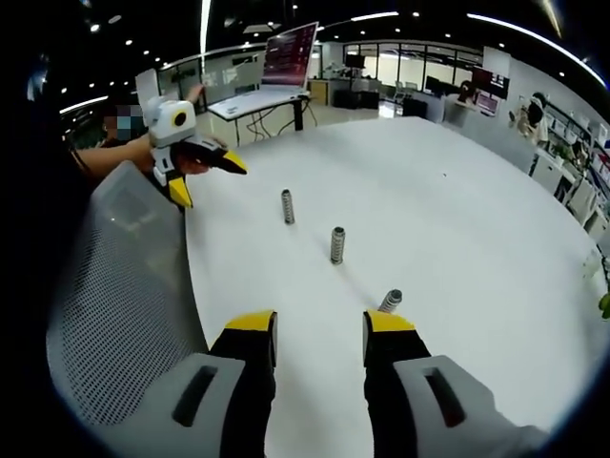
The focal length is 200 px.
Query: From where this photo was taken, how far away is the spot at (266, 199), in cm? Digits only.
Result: 37.2
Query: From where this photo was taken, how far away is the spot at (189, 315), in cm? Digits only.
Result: 22.6
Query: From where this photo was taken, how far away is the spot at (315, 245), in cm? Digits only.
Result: 28.5
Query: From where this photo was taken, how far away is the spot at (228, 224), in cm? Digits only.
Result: 32.7
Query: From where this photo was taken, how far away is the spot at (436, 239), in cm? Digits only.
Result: 28.2
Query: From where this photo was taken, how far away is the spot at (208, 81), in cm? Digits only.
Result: 352.6
